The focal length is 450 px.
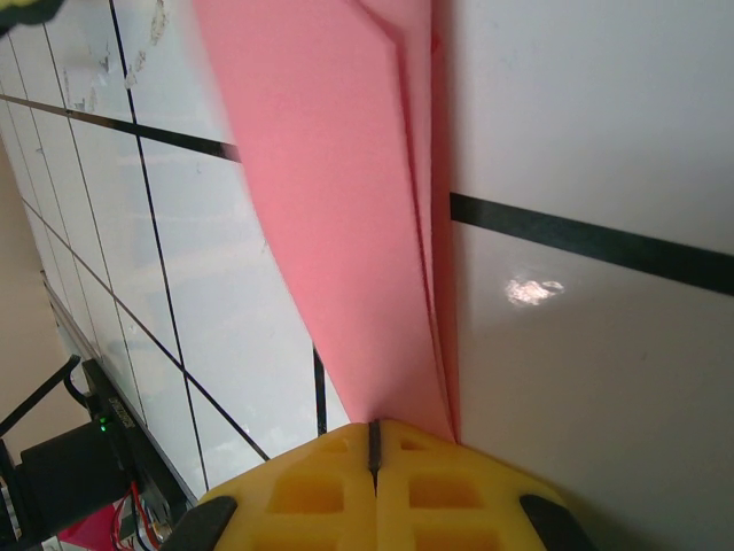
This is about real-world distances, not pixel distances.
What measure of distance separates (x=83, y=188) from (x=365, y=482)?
24.9 centimetres

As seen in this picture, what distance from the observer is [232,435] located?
17.3cm

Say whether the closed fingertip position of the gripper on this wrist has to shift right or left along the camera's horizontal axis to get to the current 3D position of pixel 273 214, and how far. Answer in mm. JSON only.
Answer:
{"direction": "left", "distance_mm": 22}

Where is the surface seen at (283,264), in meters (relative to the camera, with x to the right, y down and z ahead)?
(-0.018, -0.003, 0.100)

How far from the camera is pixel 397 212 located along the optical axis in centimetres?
7.1

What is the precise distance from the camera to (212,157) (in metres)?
0.118

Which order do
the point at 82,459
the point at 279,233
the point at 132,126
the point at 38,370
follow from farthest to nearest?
the point at 38,370 > the point at 82,459 > the point at 132,126 > the point at 279,233

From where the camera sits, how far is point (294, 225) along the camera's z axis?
0.092 metres

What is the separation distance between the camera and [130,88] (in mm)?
149

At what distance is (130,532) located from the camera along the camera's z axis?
332mm

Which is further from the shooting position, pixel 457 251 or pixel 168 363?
pixel 168 363

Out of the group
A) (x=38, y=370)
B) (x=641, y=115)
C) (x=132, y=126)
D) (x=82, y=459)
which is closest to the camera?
(x=641, y=115)

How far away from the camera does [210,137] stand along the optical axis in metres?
0.116

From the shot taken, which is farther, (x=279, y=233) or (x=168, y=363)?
(x=168, y=363)

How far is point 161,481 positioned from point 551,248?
0.307 metres

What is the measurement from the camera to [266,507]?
63 millimetres

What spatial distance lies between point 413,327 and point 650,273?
1.47 inches

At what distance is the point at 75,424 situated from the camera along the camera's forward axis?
648mm

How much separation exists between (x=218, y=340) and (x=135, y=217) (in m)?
0.071

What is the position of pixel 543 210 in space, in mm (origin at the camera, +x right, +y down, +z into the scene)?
(22, -9, 56)

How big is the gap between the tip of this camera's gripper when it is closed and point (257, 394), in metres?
0.061

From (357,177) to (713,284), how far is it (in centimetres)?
5.0

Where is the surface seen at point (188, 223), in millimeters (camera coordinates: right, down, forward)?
(-57, -18, 144)

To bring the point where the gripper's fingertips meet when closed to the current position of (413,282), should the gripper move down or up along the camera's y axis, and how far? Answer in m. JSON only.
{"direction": "up", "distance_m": 0.034}

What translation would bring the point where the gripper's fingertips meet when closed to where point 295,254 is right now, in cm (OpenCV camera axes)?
(-1.7, -4.0, 0.2)

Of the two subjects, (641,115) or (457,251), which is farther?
(457,251)

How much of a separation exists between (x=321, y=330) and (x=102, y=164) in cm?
16.2
